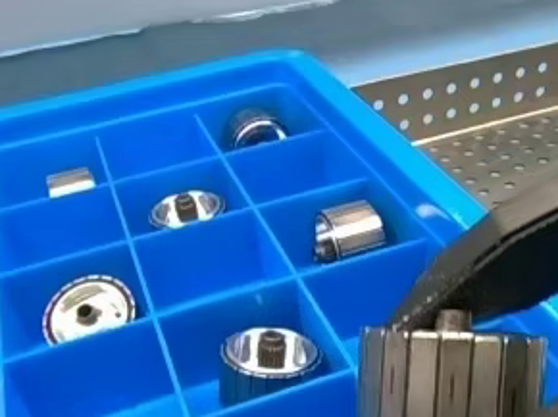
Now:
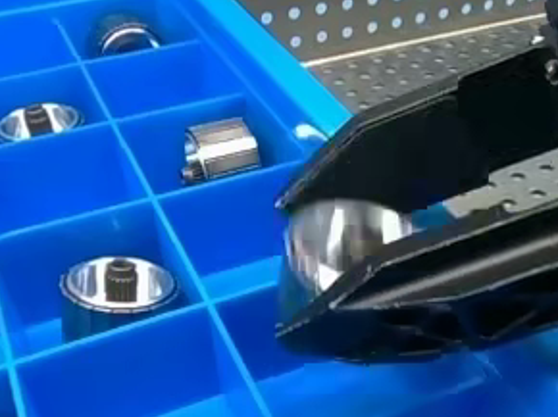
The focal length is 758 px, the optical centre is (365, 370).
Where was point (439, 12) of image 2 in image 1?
[537, 91]
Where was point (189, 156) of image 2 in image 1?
[320, 235]
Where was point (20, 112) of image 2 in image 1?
[170, 199]
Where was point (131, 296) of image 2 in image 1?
[280, 363]
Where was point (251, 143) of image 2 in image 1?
[376, 222]
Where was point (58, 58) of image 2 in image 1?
[200, 151]
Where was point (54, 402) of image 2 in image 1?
out of view
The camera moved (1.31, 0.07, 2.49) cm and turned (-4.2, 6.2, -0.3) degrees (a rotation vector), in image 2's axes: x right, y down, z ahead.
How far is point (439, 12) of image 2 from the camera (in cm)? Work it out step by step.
Same point in image 1: (537, 91)
Lens distortion: too large to triangulate
Depth ≈ 45.6 cm
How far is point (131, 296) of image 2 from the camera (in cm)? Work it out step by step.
Same point in image 1: (280, 363)
Lens distortion: small
With the camera's turn undone = (280, 363) rotated by (4.2, -6.2, 0.3) degrees = (195, 306)
Disparity in x = 195 − 131 = 64 px
Pixels from centre = 195 − 365 = -170 px
Depth = (focal length × move right − pixels from centre × move ahead) ÷ disparity = (758 × 1.31 − (-170) × 2.49) ÷ 64 = (992.98 − (-423.3)) ÷ 64 = 1416.28 ÷ 64 = 22.1 cm
